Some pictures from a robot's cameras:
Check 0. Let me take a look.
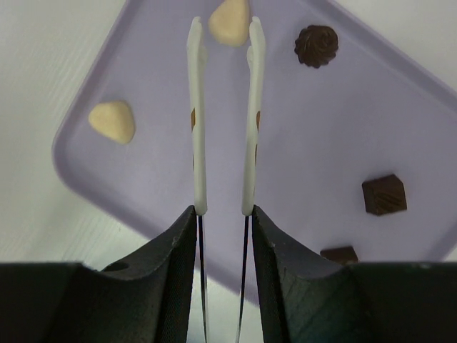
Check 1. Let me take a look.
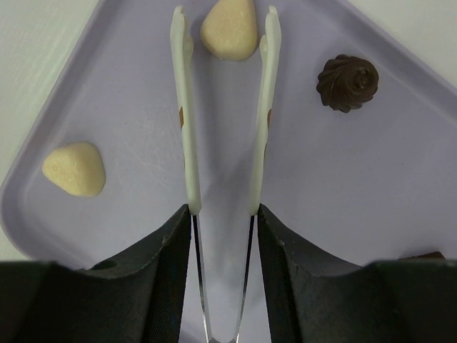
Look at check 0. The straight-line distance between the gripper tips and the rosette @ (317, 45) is 0.129 m.
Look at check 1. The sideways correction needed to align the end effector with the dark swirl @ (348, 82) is 0.061 m to the right.
